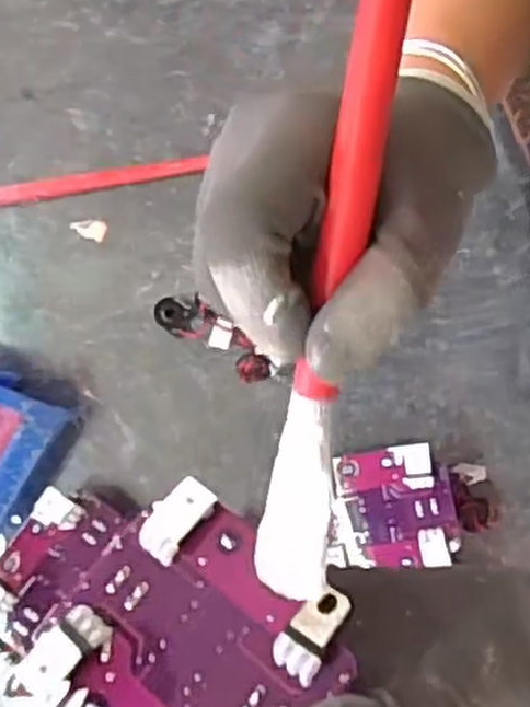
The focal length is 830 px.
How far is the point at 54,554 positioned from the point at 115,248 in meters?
0.21

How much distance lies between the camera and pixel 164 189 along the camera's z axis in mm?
629

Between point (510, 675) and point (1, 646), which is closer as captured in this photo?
point (510, 675)

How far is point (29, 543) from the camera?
0.60 meters

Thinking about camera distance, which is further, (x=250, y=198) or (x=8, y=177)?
(x=8, y=177)

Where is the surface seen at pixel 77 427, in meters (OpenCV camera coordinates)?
(-0.131, 0.049, 0.629)

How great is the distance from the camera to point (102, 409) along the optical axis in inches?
24.67

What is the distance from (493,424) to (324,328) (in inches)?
16.02

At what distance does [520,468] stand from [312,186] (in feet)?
1.39

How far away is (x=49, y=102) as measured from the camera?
64.9 cm

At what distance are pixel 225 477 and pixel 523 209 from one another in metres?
0.29

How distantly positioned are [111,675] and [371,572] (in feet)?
0.35

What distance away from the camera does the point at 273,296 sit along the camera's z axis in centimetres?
21.9

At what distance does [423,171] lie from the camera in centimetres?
24.4

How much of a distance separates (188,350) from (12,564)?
0.579ft

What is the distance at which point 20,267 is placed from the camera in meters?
0.64

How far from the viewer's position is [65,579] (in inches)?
23.25

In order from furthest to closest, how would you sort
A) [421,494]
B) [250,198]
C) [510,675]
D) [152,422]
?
1. [152,422]
2. [421,494]
3. [510,675]
4. [250,198]

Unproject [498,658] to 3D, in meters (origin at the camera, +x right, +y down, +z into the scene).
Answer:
(0.081, 0.103, 0.295)

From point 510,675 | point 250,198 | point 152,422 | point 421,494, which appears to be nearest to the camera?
point 250,198

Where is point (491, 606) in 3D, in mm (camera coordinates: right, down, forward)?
(84, 93, 317)

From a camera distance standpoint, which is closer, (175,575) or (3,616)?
(175,575)

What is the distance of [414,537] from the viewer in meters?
0.56
